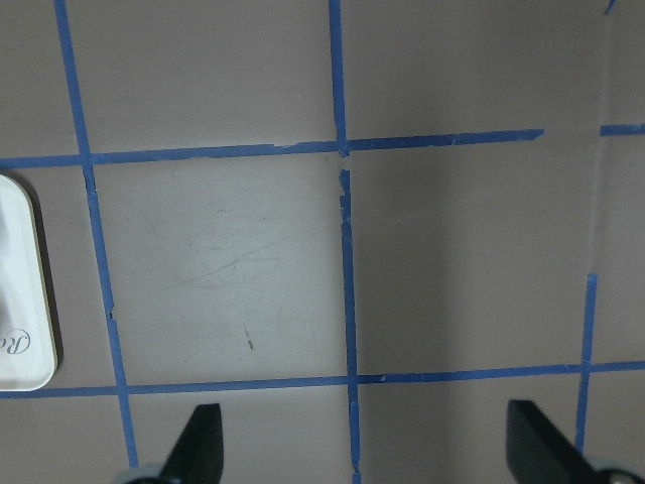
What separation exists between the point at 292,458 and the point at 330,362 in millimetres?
121

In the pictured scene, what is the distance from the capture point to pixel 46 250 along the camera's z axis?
457 mm

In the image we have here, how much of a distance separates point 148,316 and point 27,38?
0.275 metres

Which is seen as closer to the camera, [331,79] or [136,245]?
[331,79]

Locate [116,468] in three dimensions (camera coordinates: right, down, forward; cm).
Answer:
(-23.0, 24.7, 51.2)

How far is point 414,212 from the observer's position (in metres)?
0.447

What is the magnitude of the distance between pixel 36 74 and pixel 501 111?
421mm

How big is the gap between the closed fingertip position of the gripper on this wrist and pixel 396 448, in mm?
387

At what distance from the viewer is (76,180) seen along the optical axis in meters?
0.441

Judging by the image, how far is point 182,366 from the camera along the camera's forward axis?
484 mm

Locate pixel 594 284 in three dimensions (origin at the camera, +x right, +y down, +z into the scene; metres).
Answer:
(0.266, 0.041, 0.462)

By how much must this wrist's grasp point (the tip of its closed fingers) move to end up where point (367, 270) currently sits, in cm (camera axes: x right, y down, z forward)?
(2.9, -3.1, 30.0)

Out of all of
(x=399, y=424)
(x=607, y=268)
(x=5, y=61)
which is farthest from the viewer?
(x=399, y=424)

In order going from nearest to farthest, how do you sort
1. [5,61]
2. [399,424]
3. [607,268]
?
[5,61], [607,268], [399,424]

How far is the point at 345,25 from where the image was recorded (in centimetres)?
40.9

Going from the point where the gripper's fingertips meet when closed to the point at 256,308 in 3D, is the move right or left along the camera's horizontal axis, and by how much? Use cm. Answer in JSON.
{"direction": "left", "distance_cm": 8.2}

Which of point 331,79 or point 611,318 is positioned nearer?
point 331,79

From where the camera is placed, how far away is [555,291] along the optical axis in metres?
0.464

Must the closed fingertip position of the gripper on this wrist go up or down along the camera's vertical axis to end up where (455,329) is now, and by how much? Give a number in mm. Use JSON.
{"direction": "down", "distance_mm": 29}

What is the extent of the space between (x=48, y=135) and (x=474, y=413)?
50.3 cm

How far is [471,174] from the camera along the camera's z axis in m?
0.438

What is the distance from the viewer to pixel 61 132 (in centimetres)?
43.1

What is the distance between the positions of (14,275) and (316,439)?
1.147 ft

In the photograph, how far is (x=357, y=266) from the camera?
45.9cm

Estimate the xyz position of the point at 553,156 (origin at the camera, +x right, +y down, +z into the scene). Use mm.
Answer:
(212, -81, 434)

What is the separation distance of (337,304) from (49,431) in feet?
1.120
